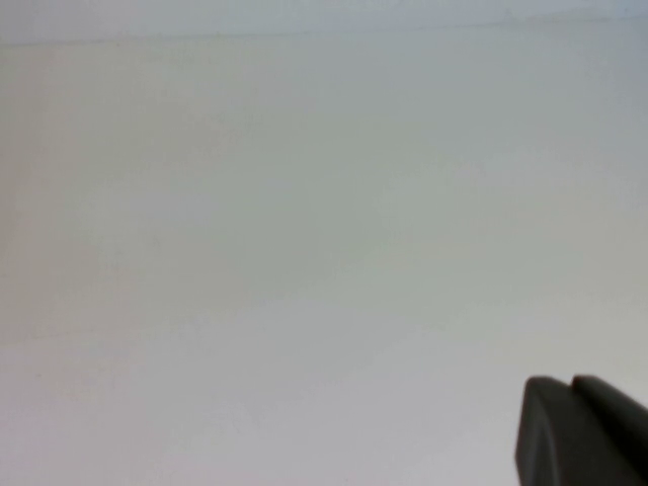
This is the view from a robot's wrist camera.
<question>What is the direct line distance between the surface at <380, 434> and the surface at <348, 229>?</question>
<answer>16.3 centimeters.</answer>
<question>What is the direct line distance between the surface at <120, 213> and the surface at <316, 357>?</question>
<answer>17.6 centimeters.</answer>
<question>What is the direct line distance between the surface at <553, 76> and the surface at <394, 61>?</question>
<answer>17.7 centimeters.</answer>
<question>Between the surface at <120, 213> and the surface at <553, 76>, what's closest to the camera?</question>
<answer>The surface at <120, 213>.</answer>
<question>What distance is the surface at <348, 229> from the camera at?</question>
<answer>48.2 centimeters.</answer>
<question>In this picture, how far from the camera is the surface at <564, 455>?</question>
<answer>8.9 centimeters.</answer>
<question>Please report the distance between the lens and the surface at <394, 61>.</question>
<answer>61.3 centimeters.</answer>
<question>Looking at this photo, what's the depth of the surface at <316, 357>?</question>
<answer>41.3 centimeters.</answer>
